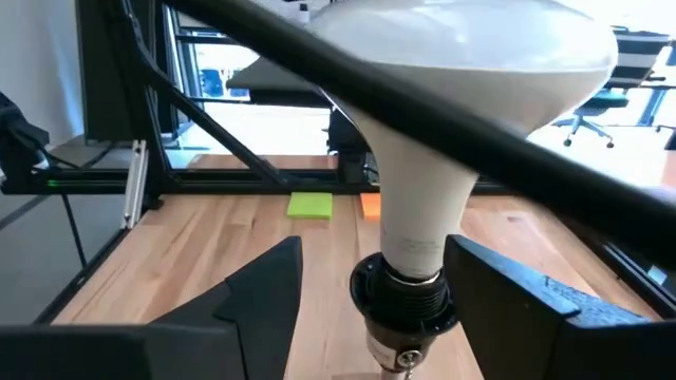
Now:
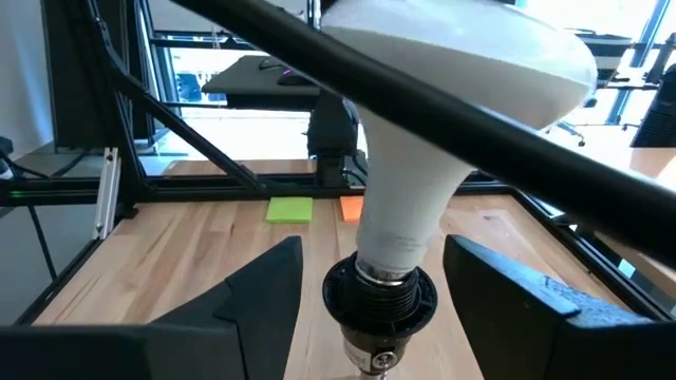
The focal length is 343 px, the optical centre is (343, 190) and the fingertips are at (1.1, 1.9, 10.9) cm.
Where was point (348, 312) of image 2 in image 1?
[375, 309]
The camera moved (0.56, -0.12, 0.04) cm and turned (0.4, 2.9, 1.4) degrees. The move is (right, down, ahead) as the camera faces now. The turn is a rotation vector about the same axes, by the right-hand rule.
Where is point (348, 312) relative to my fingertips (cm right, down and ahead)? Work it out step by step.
Match in image 1: (375, 309)
Lens distortion: small, but the shift is too small to rely on once the turn is undone
Depth ≈ 14.5 cm
Right of the camera = (x − centre x) × depth ÷ focal length = (348 − 343) × 14.5 ÷ 343 = 0.2 cm
Down from the camera = (y − centre y) × depth ÷ focal length = (312 − 190) × 14.5 ÷ 343 = 5.2 cm
Offset = (right, down, depth) − fingertips = (0.2, 5.2, 14.5) − (1.1, 1.9, 10.9) = (-0.9, 3.3, 3.6) cm
Would the fingertips close on that exact spot? no
